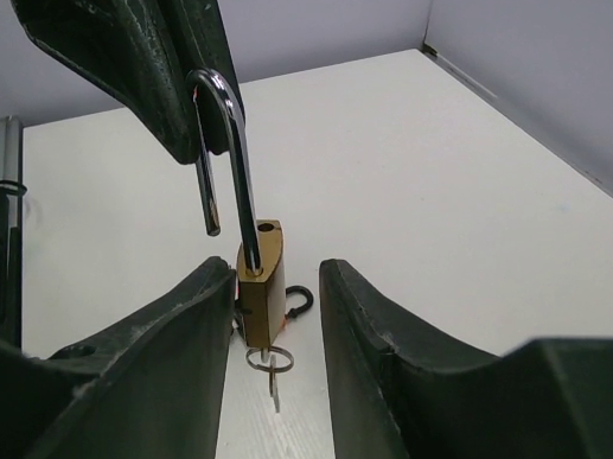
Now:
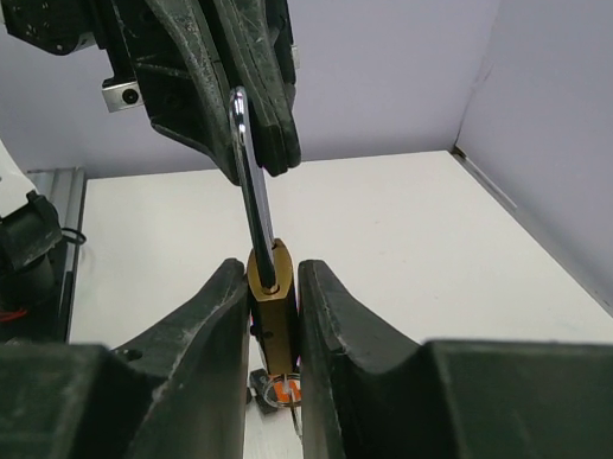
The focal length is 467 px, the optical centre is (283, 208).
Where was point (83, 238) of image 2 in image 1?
[24, 189]
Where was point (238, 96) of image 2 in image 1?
moved
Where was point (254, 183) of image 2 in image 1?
moved
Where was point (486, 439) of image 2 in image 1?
on the gripper
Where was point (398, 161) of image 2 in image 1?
[366, 67]
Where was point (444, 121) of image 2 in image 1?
[409, 17]
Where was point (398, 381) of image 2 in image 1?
on the gripper
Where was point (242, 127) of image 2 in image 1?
moved
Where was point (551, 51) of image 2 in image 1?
out of view
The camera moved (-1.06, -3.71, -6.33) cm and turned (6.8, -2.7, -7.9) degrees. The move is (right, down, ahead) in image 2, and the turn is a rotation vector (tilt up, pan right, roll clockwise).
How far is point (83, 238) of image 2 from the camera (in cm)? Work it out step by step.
Same point in image 1: (24, 189)
Lens distortion: small
Without the rotation = (24, 189) rotated by (-6.8, 2.7, 7.9) degrees = (54, 211)
Disparity in x = 54 − 83 = -29 px
Pixels from centre = 54 − 283 = -229 px
Depth = (focal length × move right − pixels from centre × move ahead) ÷ disparity = (467 × (-1.06) − (-229) × (-6.33)) ÷ (-29) = (-495.02 − 1449.57) ÷ (-29) = -1944.59 ÷ (-29) = 67.1 cm
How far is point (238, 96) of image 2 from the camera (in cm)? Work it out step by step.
Same point in image 1: it moved, so can't triangulate
Depth by eye ≈ 11.1 cm
